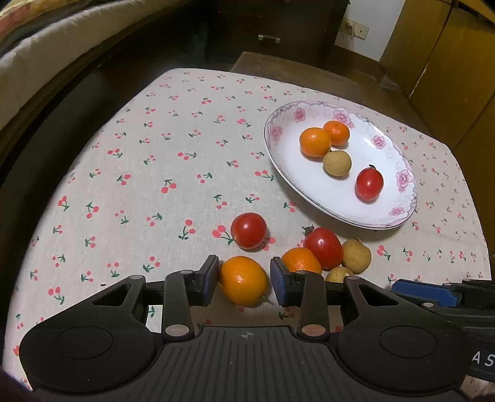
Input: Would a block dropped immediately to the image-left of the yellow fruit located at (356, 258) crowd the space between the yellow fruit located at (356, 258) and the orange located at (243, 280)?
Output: yes
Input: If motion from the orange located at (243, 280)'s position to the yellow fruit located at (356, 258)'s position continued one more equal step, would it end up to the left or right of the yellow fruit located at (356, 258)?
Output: right
